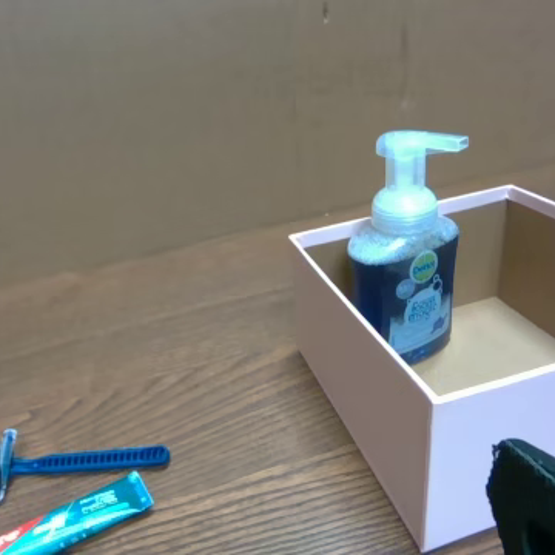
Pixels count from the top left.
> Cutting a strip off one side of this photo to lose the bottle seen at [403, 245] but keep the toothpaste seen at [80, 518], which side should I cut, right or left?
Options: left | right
right
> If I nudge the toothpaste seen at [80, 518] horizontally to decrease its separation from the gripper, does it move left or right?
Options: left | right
right
